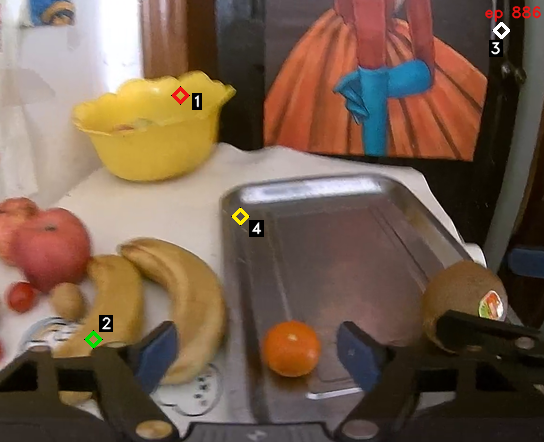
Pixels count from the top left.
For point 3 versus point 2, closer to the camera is point 2.
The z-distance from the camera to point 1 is five hundred ten millimetres.
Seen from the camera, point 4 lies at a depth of three hundred fifty-seven millimetres.
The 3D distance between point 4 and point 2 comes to two hundred seven millimetres.
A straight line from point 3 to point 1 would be eight hundred fifty-nine millimetres long.
